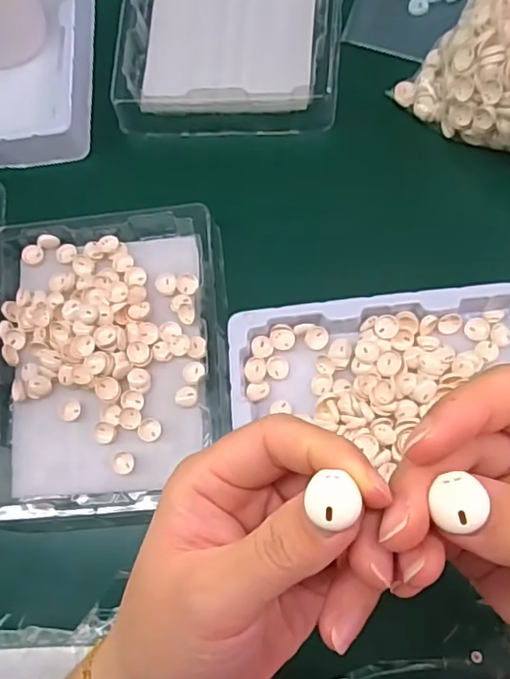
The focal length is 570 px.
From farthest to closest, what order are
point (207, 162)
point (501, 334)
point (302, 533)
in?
point (207, 162)
point (501, 334)
point (302, 533)

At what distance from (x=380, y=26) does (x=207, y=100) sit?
0.155 m

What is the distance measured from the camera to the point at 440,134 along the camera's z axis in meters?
0.463

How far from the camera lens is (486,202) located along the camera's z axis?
47.0cm

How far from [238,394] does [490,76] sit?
26.8 cm

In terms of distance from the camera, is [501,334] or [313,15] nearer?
[501,334]

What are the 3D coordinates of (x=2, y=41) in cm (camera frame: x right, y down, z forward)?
(-20.5, -23.7, 50.0)

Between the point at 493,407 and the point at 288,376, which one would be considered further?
the point at 288,376

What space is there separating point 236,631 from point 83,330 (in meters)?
0.283

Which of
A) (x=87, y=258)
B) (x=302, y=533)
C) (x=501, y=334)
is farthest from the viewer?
(x=87, y=258)

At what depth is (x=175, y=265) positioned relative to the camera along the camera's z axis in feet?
1.414

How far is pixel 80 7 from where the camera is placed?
51.7 centimetres

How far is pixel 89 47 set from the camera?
0.519 metres

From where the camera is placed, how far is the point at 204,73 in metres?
0.488

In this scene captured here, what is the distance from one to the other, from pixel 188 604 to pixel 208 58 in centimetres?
45.0

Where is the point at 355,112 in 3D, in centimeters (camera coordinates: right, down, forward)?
(7.8, -17.3, 47.3)

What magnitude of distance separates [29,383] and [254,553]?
0.297 m

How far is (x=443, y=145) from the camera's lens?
467 mm

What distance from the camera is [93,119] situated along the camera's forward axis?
0.502 m

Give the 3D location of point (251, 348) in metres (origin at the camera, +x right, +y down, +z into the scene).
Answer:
(-0.002, 0.008, 0.401)

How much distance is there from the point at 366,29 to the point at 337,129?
85mm

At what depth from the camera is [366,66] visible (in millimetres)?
480
